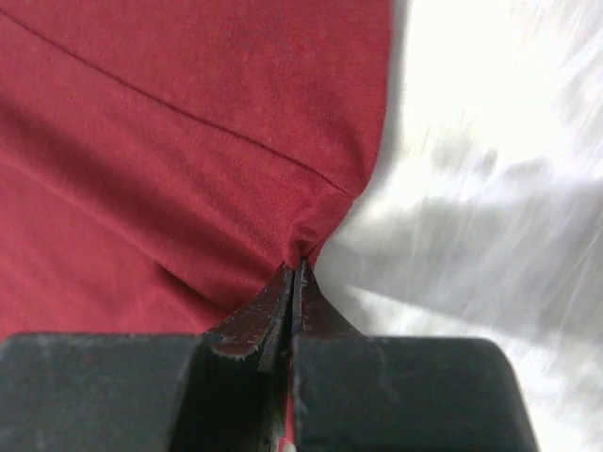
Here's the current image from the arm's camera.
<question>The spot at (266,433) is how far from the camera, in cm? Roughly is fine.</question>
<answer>7 cm</answer>
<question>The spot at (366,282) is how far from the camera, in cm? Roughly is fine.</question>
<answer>15 cm</answer>
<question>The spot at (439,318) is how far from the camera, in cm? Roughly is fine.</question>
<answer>14 cm</answer>
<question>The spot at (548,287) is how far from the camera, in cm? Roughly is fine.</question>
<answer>12 cm</answer>
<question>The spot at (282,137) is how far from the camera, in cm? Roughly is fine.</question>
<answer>13 cm</answer>
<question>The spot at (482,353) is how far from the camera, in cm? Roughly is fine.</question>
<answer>3 cm</answer>
